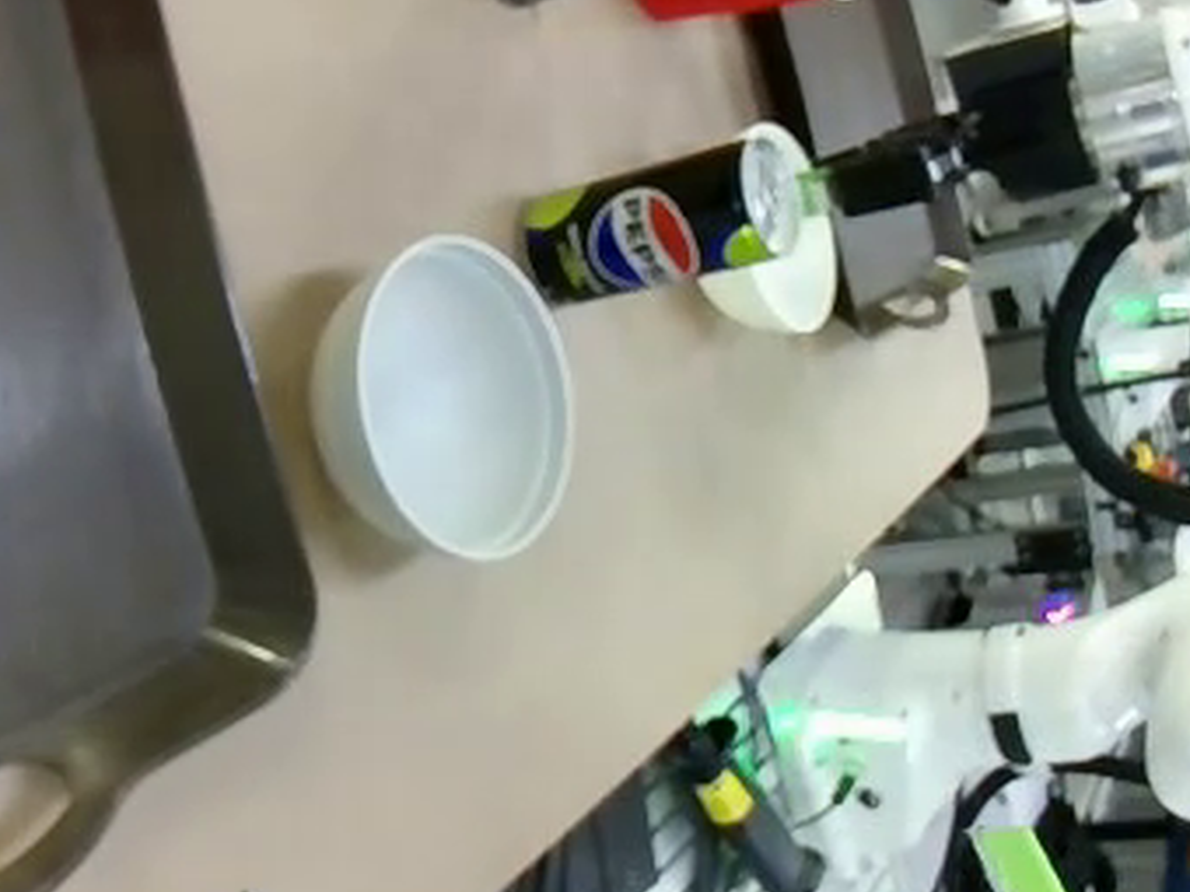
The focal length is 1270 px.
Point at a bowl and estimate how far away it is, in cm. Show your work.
Position in the image: (442, 376)
Edges: (441, 236), (441, 547)
Size in pixels = 547 - 236 = 311 px
Actual size ≈ 11.3 cm
Depth = focal length * actual size / size in pixels = 1270 * 11.3 / 311 = 46.1 cm
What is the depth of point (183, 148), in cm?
38.1
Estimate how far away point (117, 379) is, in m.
0.390
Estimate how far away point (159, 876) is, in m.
0.384
